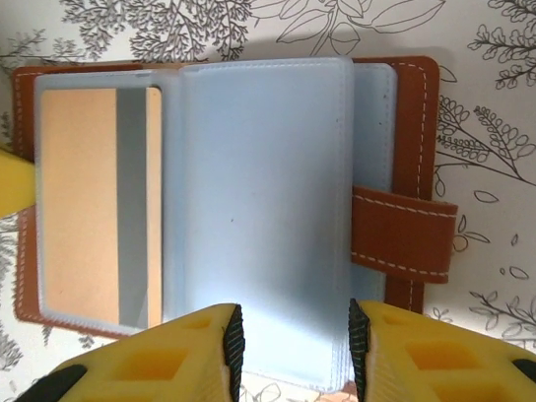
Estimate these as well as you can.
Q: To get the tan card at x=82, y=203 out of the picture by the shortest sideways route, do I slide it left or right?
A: left
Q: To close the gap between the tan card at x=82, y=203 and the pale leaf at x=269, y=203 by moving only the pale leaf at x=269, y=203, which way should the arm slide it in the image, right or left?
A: left
